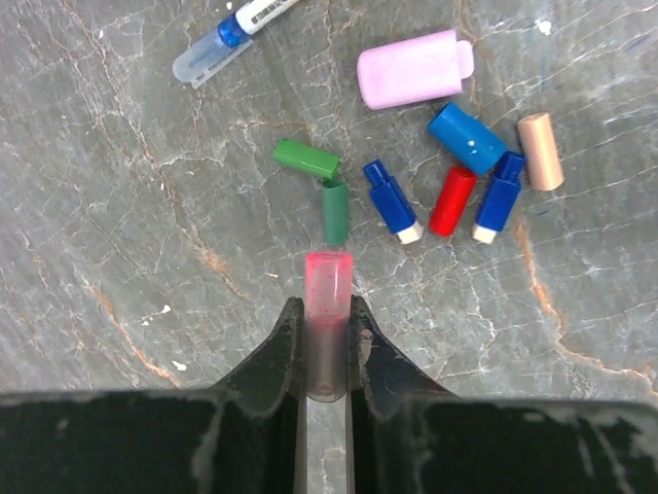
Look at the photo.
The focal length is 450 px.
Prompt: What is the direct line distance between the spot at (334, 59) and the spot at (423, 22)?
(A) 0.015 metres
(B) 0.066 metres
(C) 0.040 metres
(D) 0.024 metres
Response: C

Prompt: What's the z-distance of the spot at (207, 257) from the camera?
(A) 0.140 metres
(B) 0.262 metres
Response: B

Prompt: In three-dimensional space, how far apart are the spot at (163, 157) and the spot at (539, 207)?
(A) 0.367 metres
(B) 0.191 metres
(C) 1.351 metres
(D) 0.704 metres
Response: B

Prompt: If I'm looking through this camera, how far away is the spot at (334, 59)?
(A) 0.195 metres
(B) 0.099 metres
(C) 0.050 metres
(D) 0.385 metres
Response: A

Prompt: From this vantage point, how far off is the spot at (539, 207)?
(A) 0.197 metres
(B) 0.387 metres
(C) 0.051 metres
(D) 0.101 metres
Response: A

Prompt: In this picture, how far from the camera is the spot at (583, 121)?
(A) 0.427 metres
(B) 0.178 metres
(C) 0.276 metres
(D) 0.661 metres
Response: B

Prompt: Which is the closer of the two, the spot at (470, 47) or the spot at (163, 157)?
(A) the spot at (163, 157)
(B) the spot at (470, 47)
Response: B

